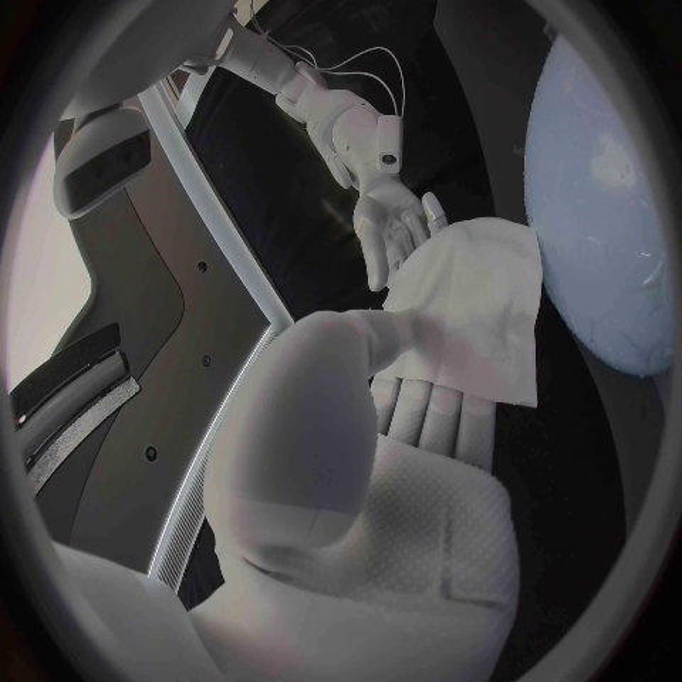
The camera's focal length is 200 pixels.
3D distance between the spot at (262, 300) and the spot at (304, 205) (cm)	69.1
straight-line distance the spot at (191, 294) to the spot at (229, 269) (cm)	33.7
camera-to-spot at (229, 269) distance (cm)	126.3
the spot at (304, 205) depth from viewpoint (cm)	108.4
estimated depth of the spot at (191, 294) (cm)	102.9
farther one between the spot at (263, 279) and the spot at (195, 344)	spot at (263, 279)
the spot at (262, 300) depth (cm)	144.8
